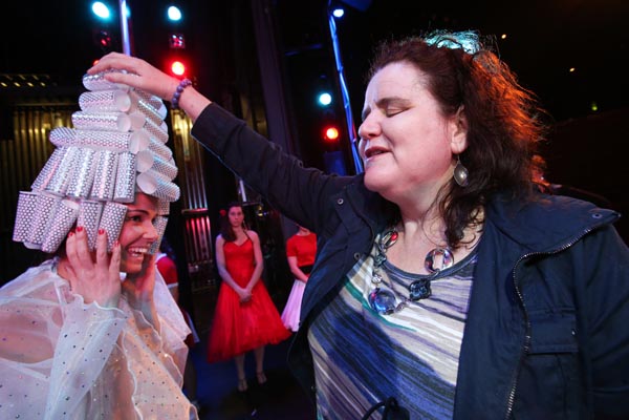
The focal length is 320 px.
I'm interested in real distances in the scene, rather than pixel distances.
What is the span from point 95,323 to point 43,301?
0.71ft

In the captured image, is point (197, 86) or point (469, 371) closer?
point (469, 371)

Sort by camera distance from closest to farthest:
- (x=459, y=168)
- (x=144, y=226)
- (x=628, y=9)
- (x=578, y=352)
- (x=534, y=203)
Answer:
(x=578, y=352) < (x=534, y=203) < (x=459, y=168) < (x=144, y=226) < (x=628, y=9)

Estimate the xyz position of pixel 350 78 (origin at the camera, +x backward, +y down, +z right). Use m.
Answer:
(-6.29, -2.62, 0.72)

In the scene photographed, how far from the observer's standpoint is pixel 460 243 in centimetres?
99

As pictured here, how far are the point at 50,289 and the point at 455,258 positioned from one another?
1372mm

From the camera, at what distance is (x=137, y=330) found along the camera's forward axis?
4.37ft

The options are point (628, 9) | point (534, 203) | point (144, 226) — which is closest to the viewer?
point (534, 203)

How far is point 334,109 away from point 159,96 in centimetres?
599

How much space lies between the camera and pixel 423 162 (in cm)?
101

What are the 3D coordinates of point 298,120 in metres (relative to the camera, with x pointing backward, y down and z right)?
(-7.36, -2.08, -0.38)

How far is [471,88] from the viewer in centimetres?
108

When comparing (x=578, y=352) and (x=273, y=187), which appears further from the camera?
(x=273, y=187)

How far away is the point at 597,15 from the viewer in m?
3.96

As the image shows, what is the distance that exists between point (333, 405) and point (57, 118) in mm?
9374

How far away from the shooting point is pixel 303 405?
10.8 ft

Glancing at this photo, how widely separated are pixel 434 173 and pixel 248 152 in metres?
0.73

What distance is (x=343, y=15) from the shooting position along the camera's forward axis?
6.46 metres

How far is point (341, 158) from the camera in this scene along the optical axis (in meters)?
6.98

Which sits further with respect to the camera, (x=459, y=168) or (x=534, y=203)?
(x=459, y=168)

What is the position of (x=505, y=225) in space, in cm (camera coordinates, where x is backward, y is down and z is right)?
(-89, 4, 54)

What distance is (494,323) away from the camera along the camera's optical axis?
0.78 metres

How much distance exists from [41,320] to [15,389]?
0.66 feet
